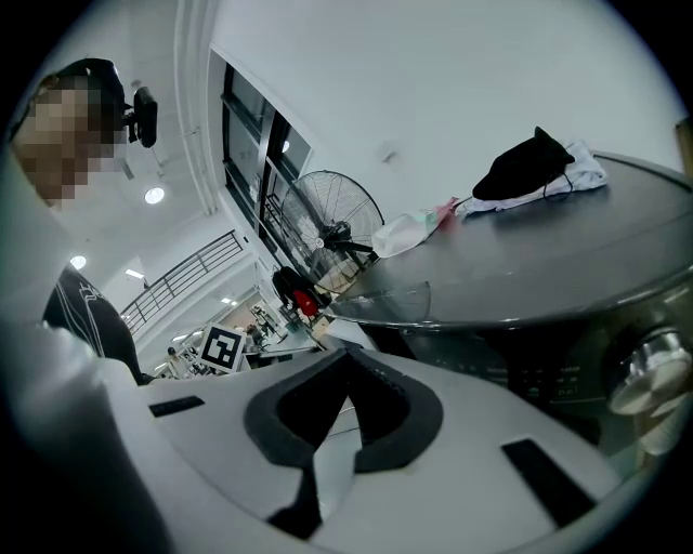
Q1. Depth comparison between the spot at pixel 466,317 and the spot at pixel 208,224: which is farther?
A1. The spot at pixel 208,224.

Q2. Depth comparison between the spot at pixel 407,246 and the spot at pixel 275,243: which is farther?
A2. The spot at pixel 275,243.

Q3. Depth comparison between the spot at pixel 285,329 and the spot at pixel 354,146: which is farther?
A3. The spot at pixel 285,329.

